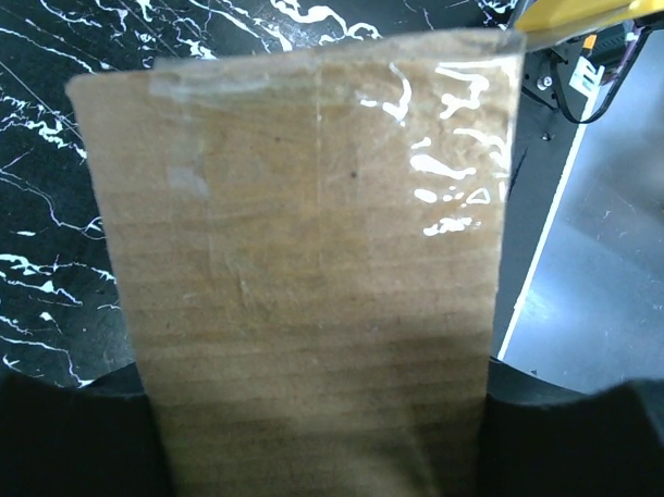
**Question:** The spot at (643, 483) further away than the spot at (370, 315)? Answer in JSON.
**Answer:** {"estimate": false}

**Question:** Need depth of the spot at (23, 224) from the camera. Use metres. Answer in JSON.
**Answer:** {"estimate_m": 0.291}

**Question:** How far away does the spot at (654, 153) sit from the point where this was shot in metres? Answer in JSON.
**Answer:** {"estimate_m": 0.506}

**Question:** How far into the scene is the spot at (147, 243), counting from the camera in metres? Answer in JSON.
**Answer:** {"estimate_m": 0.064}

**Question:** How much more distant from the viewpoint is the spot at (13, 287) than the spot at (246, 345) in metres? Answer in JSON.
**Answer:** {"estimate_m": 0.223}

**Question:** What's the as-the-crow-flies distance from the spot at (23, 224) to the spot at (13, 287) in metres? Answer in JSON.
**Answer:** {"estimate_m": 0.044}

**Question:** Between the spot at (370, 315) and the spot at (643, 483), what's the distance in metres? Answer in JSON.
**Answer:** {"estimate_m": 0.040}

